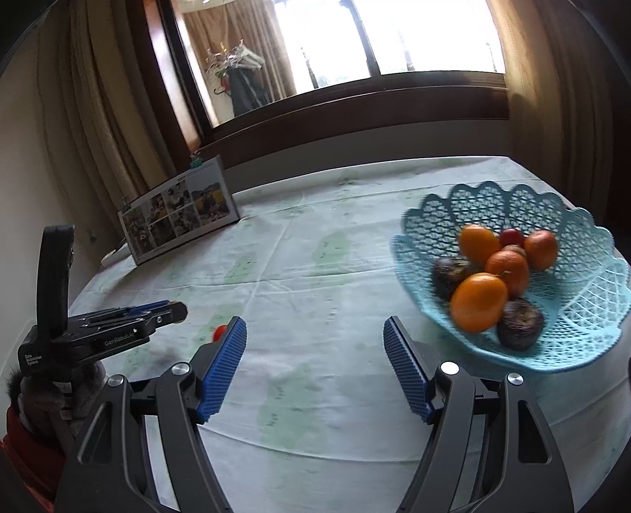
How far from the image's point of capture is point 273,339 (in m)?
0.205

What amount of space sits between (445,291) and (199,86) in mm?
1146

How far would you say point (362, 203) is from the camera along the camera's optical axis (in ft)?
1.207

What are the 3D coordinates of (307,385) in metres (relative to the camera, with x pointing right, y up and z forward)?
(-0.004, -0.091, 0.159)

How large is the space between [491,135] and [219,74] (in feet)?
5.918

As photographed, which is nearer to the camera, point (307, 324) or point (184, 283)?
point (307, 324)

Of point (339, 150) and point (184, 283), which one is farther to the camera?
point (339, 150)

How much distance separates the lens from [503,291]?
11.8 centimetres

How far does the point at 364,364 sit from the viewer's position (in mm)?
160

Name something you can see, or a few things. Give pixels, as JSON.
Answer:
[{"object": "pale blue lattice basket", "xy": [583, 315]}]

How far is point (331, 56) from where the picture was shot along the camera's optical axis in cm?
145.4

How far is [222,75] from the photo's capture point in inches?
52.53

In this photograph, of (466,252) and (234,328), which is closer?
(234,328)

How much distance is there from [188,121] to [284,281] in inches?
35.69

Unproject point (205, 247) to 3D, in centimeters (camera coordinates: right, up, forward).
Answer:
(-19.7, 2.1, 41.5)

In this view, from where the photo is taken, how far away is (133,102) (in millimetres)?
608

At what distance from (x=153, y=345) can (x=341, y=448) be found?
244mm

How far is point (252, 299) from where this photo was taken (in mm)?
258
